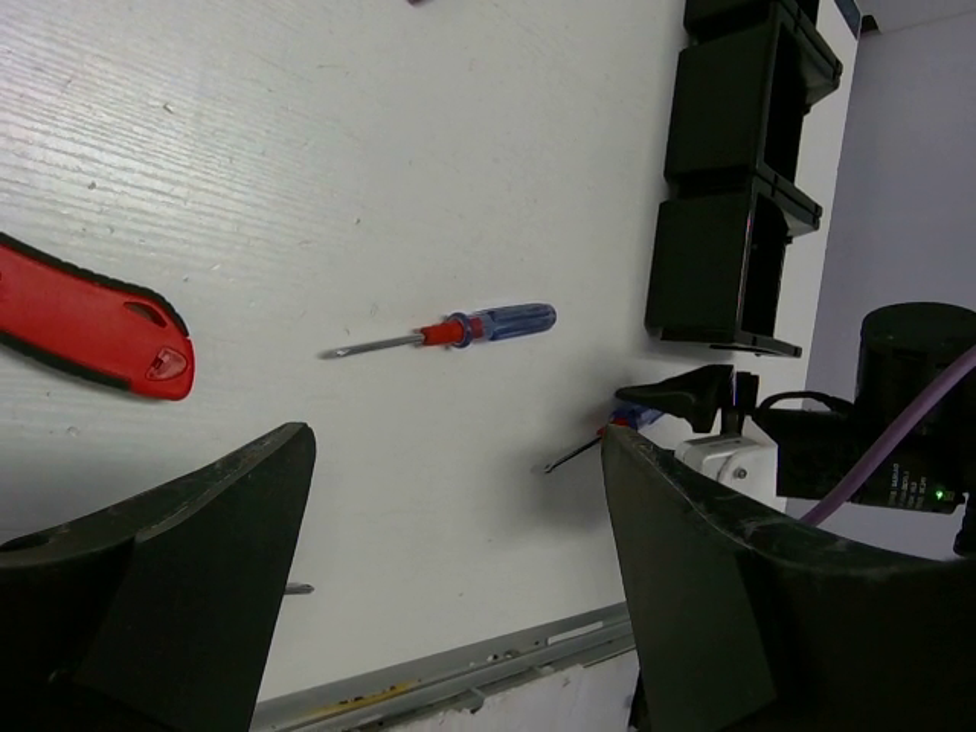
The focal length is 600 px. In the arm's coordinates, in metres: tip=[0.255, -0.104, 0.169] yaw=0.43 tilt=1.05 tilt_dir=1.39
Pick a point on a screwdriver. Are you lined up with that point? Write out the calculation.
Screwdriver: at (513, 321)
Where the gripper would land, going straight down: (213, 383)
Offset right in the image ~ 0.171 m
Offset up in the image ~ 0.026 m
Image right, in the arm's axes = (cos(yaw), sin(yaw)) = (cos(0.43), sin(0.43)) = (0.909, 0.417)
Image up, in the arm's axes = (-sin(yaw), cos(yaw)) = (-0.417, 0.909)
Move = offset right * image right + offset up * image up = 0.171 * (0.909, 0.417) + 0.026 * (-0.417, 0.909) = (0.145, 0.095) m
Goal = tip + move = (0.255, -0.104) + (0.145, 0.095) = (0.400, -0.009) m
Length of the move = sqrt(0.145**2 + 0.095**2) = 0.173 m
Lined up (within 0.02 m)? 0.173 >= 0.02, so no
